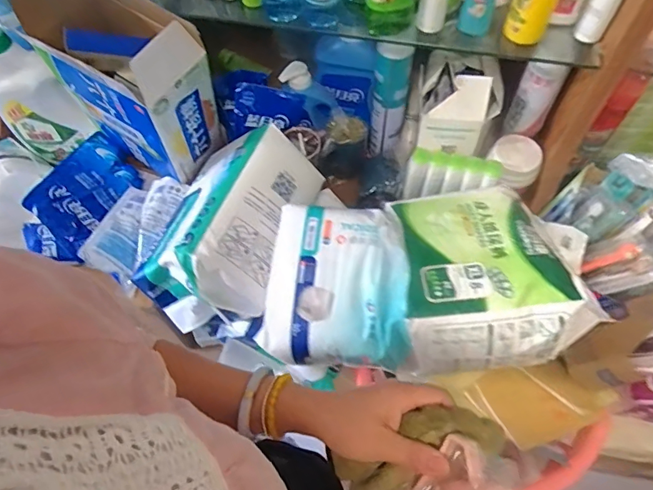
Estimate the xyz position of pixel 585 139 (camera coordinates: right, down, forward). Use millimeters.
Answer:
(450, -184, 830)

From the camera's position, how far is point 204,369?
415 millimetres

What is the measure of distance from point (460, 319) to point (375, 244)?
159mm

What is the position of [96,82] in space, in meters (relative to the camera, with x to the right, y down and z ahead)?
(-0.354, -0.251, 0.735)

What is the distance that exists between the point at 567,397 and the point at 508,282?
1.040 ft

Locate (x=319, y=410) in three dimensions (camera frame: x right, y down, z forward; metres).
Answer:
(-0.006, 0.138, 0.398)

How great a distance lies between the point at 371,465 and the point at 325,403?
7.1cm

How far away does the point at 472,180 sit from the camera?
0.86 metres

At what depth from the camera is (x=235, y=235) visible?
0.75 metres

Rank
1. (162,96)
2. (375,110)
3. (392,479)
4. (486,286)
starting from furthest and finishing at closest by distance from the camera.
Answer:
(375,110) > (162,96) > (486,286) > (392,479)

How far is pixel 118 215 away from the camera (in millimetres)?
937

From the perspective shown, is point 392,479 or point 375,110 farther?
point 375,110

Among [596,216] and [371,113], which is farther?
[371,113]

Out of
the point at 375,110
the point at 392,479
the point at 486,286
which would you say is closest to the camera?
the point at 392,479

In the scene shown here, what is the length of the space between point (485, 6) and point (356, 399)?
0.59 metres

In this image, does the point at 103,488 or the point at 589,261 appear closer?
the point at 103,488

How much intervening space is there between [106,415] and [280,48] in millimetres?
1180

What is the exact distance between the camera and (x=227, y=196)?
2.516 feet

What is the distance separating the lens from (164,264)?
764mm

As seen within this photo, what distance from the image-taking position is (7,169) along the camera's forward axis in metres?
0.96

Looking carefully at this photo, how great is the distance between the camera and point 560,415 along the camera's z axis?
828 mm

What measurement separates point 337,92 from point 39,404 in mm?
892

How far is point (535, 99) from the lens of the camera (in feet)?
2.75
